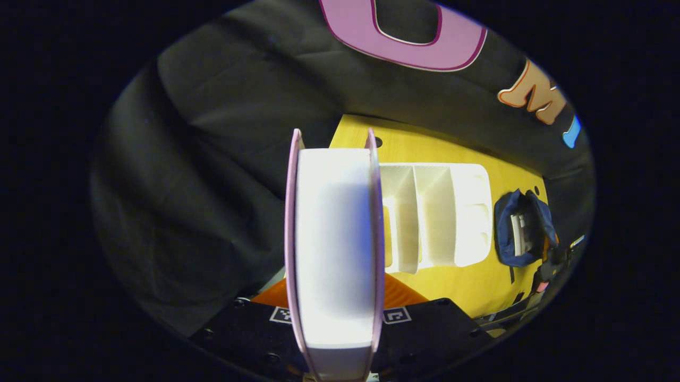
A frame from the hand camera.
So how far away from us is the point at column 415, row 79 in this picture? 267 mm
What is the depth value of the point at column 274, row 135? 480 mm
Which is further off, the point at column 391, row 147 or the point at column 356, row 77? The point at column 391, row 147
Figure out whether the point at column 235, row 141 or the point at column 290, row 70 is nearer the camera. The point at column 290, row 70
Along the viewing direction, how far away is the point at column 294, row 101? 407 mm
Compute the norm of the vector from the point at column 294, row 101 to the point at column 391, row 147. 343 mm
